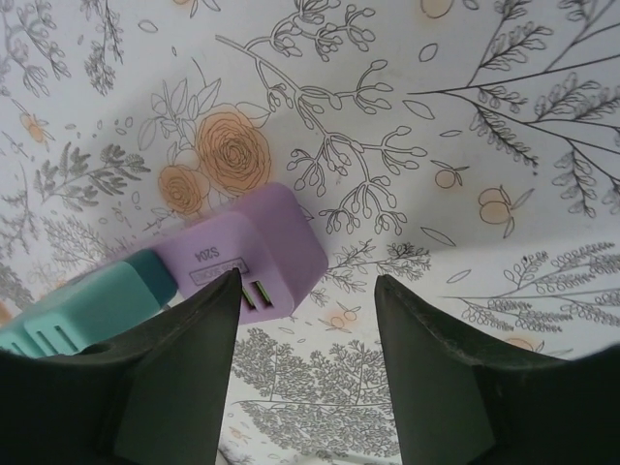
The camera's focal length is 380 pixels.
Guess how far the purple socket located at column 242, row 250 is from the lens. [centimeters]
14.7 centimeters.
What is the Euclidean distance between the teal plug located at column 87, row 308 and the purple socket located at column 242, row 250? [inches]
2.4 inches.
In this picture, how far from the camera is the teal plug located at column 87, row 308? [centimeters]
14.0 centimeters.
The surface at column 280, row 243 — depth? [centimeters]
14.9 centimeters.
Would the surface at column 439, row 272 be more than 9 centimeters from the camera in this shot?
Yes.
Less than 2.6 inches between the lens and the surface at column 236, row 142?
No.
